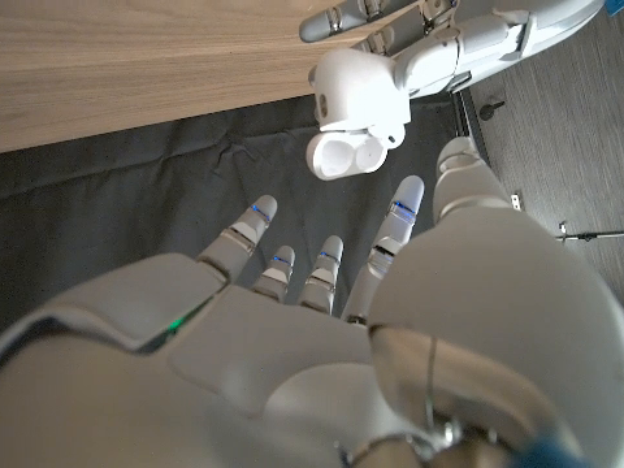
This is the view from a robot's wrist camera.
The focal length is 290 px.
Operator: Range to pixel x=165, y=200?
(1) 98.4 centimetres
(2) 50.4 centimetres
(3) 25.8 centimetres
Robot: (2) 50.4 centimetres
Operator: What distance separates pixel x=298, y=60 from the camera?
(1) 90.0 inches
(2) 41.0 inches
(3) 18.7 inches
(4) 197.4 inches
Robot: (3) 18.7 inches
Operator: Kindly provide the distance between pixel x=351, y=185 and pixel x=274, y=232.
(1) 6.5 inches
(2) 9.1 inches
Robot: (2) 9.1 inches
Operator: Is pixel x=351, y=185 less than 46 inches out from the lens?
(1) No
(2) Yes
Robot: (2) Yes
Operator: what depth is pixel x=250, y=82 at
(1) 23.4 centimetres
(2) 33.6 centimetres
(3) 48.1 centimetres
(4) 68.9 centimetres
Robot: (3) 48.1 centimetres
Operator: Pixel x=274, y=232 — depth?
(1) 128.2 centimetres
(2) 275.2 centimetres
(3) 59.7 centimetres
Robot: (3) 59.7 centimetres
